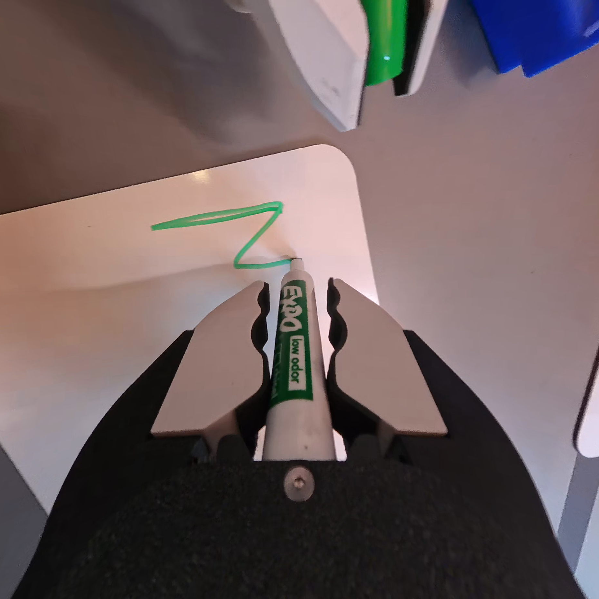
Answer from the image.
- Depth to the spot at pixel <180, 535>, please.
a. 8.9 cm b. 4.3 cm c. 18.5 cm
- b.
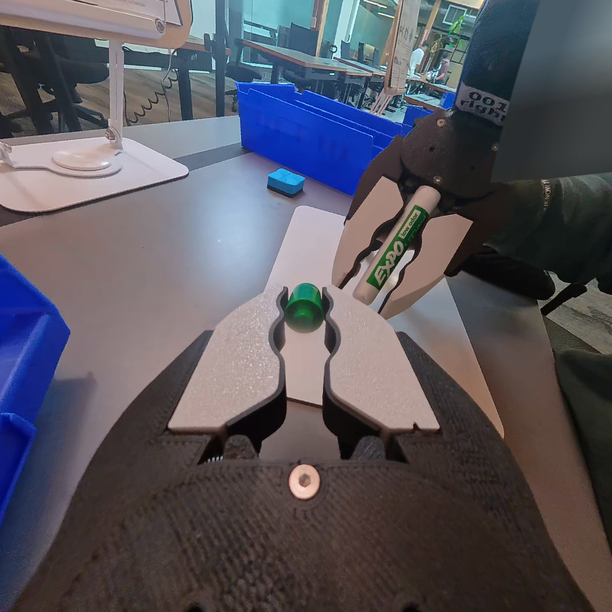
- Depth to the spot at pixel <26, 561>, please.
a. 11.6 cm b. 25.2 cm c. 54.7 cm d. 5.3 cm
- a.
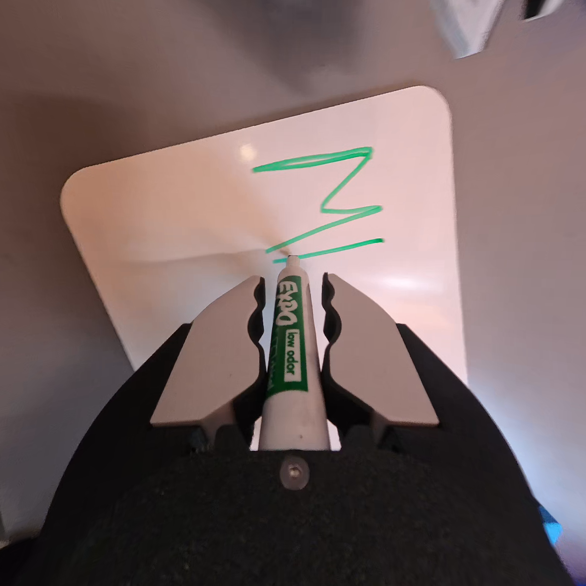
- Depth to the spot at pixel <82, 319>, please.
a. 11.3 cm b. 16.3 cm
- b.
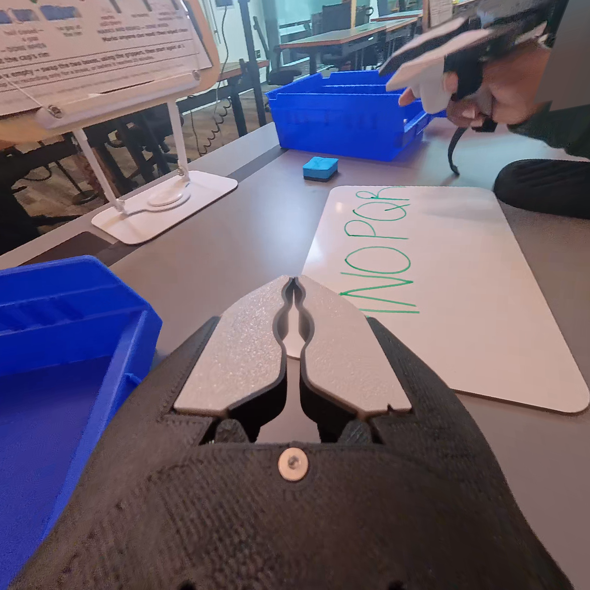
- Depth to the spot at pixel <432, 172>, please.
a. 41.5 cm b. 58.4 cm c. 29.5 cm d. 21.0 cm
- a.
